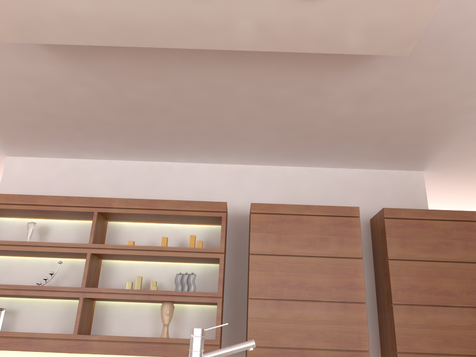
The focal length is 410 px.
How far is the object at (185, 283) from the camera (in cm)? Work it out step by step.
Opposite edges: (185, 272), (185, 291)
Real size ≈ 15.2 cm
Size in pixels = 291 - 272 = 19 px
Depth = focal length * real size / size in pixels = 410 * 15.2 / 19 = 328.0 cm
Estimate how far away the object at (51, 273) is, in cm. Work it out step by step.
Opposite edges: (62, 261), (38, 285)
Real size ≈ 27.8 cm
Size in pixels = sqrt((62 - 38)^2 + (285 - 261)^2) = 34 px
Depth = focal length * real size / size in pixels = 410 * 27.8 / 34 = 335.2 cm
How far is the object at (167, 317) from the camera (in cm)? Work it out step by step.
Opposite edges: (167, 302), (167, 338)
Real size ≈ 28.3 cm
Size in pixels = 338 - 302 = 36 px
Depth = focal length * real size / size in pixels = 410 * 28.3 / 36 = 322.3 cm
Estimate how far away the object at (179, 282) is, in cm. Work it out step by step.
Opposite edges: (179, 272), (178, 291)
Real size ≈ 15.1 cm
Size in pixels = sqrt((179 - 178)^2 + (291 - 272)^2) = 19 px
Depth = focal length * real size / size in pixels = 410 * 15.1 / 19 = 325.8 cm
